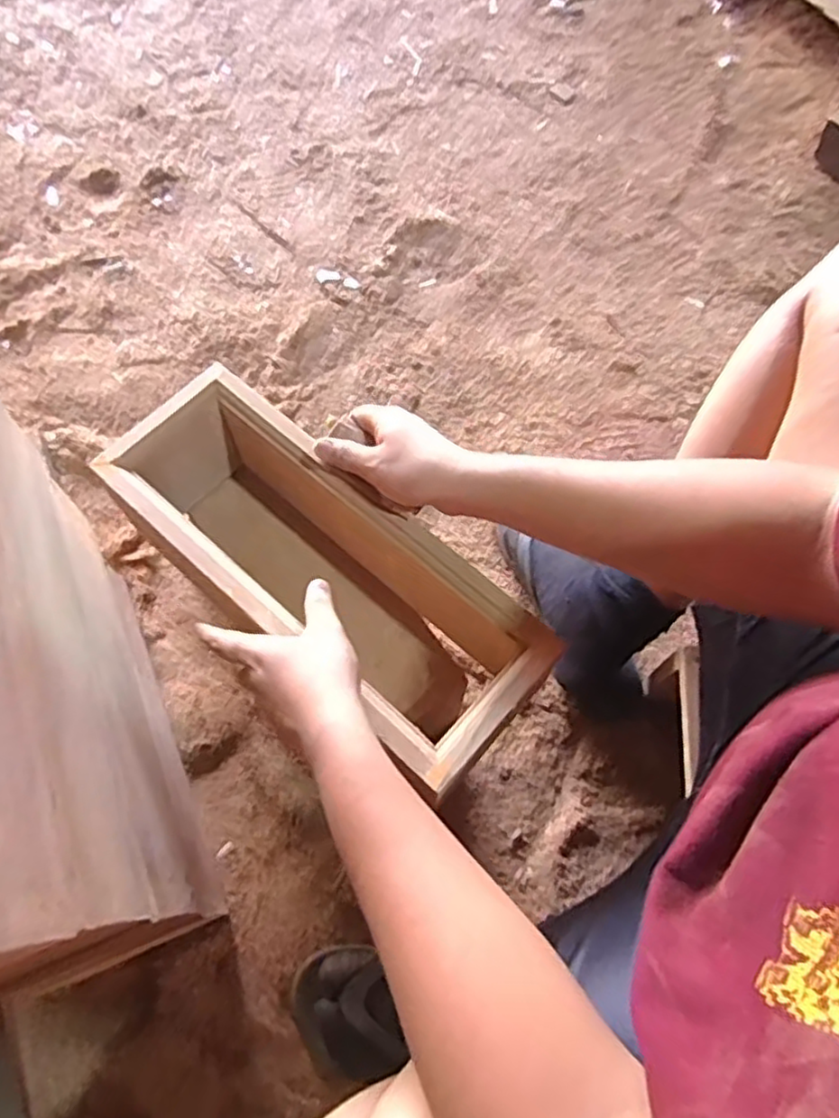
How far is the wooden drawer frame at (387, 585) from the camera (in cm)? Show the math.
Edge pixels: (155, 410), (502, 729)
Physical size ≈ 41.4 cm
Size in pixels = √((502 - 155)² + (729 - 410)²) = 471 px
Focal length ≈ 690 px
Depth = focal length × physical size / size in pixels = 690 × 41.4 / 471 = 60.6 cm
